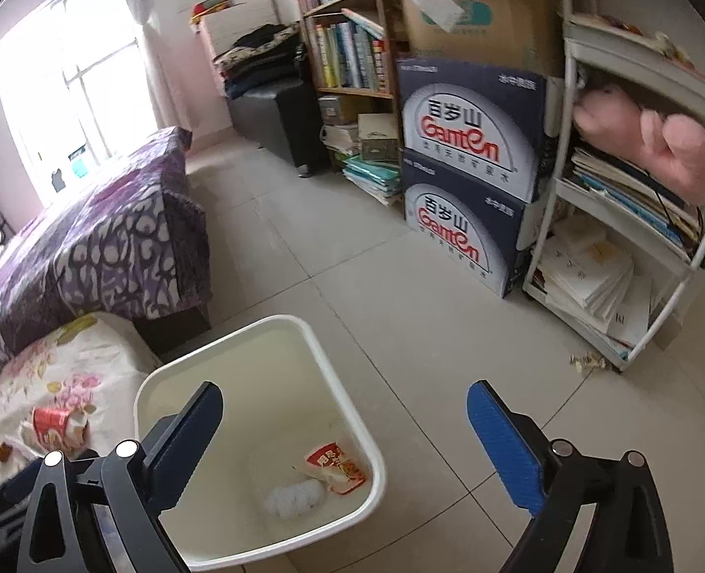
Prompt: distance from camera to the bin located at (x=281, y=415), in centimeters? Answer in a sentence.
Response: It's about 40.6 cm away.

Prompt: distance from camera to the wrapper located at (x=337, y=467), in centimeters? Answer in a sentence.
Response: It's about 39.7 cm away.

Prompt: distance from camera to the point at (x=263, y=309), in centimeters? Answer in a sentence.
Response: It's about 70.0 cm away.

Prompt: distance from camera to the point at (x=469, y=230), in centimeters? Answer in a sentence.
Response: It's about 62.3 cm away.

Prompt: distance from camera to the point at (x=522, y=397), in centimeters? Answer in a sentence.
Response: It's about 45.9 cm away.

